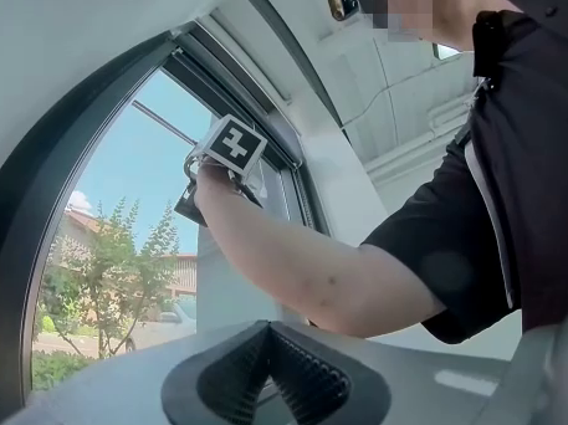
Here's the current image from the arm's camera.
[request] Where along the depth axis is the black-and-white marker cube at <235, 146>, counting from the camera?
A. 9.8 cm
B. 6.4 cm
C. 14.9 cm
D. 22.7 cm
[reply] D. 22.7 cm
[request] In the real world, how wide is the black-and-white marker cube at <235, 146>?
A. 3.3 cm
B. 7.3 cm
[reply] B. 7.3 cm
